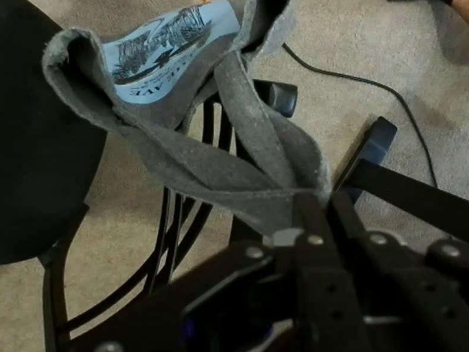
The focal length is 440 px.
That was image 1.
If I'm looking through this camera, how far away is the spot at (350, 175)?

About 1.3 meters from the camera.

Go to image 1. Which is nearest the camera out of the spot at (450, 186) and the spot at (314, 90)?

The spot at (314, 90) sits closer.

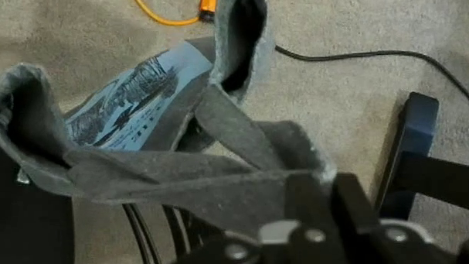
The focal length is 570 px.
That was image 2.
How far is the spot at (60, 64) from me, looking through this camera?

1.2 meters from the camera.

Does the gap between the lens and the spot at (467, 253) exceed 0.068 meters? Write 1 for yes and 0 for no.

1

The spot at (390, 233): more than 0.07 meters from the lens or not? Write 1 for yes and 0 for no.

1

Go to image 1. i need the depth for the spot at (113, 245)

I'd say 1.3 meters.

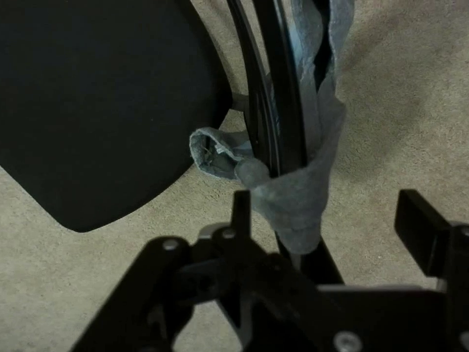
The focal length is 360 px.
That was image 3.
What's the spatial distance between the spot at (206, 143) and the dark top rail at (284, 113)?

Roughly 0.3 meters.

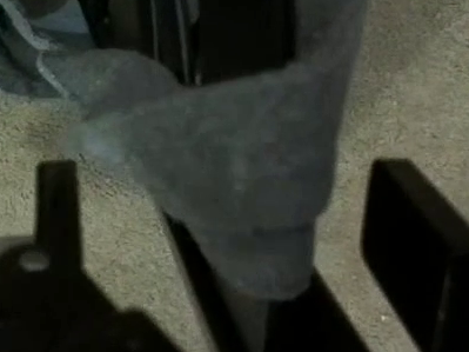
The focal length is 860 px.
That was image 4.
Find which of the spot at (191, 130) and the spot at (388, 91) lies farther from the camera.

The spot at (388, 91) sits farther back.

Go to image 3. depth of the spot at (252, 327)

Looks like 0.1 meters.

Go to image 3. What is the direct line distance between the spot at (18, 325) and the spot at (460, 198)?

The distance is about 1.8 meters.

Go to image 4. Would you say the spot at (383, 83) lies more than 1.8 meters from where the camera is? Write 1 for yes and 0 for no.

0

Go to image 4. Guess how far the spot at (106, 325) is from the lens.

0.1 meters, roughly.

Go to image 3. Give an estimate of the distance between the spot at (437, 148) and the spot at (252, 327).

Somewhere around 1.1 meters.

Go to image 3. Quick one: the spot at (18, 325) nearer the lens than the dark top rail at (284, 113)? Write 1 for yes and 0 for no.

0

